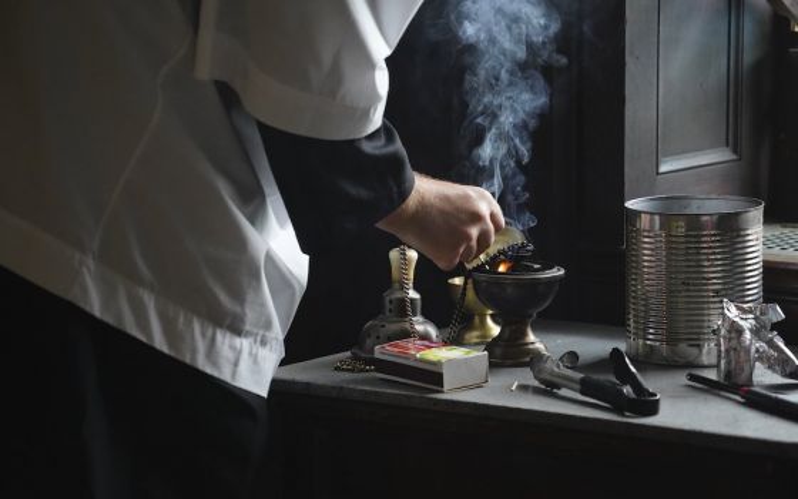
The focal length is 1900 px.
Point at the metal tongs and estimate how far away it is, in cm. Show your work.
Position in the image: (599, 387)
Opposite edges: (532, 362), (659, 399)
Apparent size = √((659 - 532)² + (399 - 362)²) = 132 px
Real size ≈ 13.4 cm
Distance = focal length × real size / apparent size = 1900 × 13.4 / 132 = 192.9 cm
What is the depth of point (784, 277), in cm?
218.4
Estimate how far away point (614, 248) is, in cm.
229.8
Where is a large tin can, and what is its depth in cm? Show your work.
Position in the image: (687, 273)
Opposite edges: (653, 361), (718, 196)
Apparent size = √((718 - 653)² + (361 - 196)²) = 177 px
Real size ≈ 19.4 cm
Distance = focal length × real size / apparent size = 1900 × 19.4 / 177 = 208.2 cm
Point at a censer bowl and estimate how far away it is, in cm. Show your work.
Position in the image: (516, 308)
Opposite edges: (505, 364), (535, 263)
Apparent size = √((535 - 505)² + (364 - 263)²) = 105 px
Real size ≈ 11.7 cm
Distance = focal length × real size / apparent size = 1900 × 11.7 / 105 = 211.7 cm
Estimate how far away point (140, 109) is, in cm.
162.4
